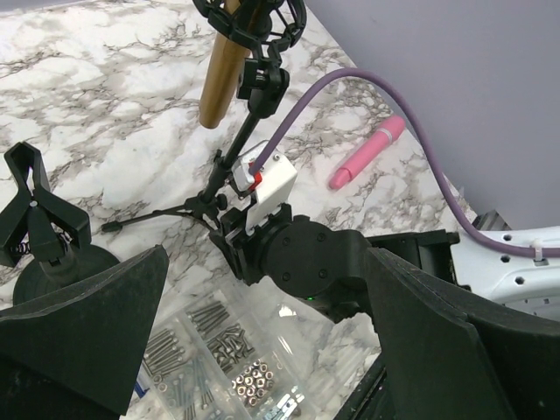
Q1. checking depth order, the point at x=119, y=301 or the point at x=478, y=307 nearer the camera?
A1. The point at x=478, y=307.

Q2. checking depth order, the point at x=357, y=273 or the point at x=67, y=21 nearer the camera?
A2. The point at x=357, y=273.

Q3. checking depth order, the point at x=351, y=289 or the point at x=188, y=146 nearer the camera?
A3. The point at x=351, y=289.

Q4. How far is the point at x=461, y=243 from me, looking through this camera in centimetres? A rough figure will do. Don't use digits.
A4. Twenty-eight centimetres.

Q5. Could you work out the distance between the point at x=357, y=273 and the point at x=351, y=289 in centimetres? A rough figure will do. Don't use digits.
A5. Three centimetres.

Q6. Using depth, how far is the point at x=461, y=243 from the point at x=188, y=146 in centimetres? A rough figure will do. Don't use digits.
A6. Thirty-nine centimetres.

